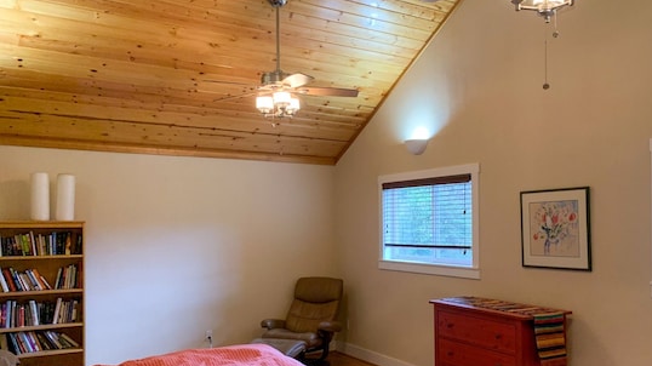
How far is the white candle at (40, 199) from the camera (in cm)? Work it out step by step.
Opposite edges: (40, 172), (40, 221)
Real size ≈ 39.7 cm
Apparent size = 221 − 172 = 49 px
Focal length ≈ 540 px
Distance from the camera = focal length × real size ÷ apparent size = 540 × 39.7 ÷ 49 = 437.5 cm
